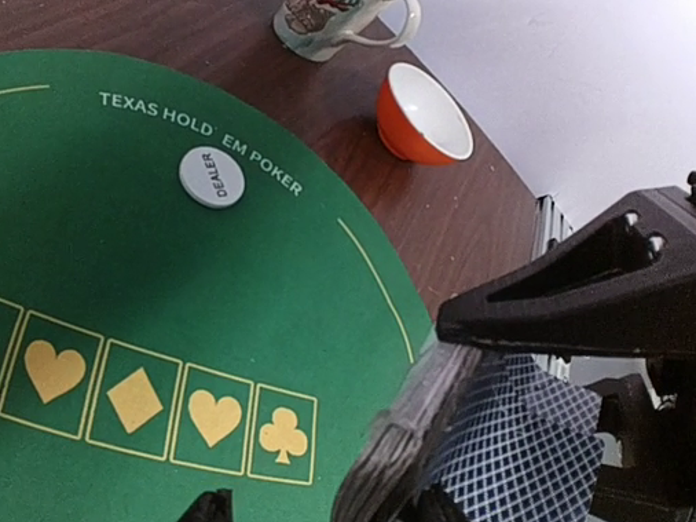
Question: The white disc at (212, 178) width (centimetres)? Roughly is fine.
Answer: 5 cm.

Question: What is the distance between the camera and the white disc at (212, 178) (centimetres)? Roughly is fine.
Answer: 30 cm.

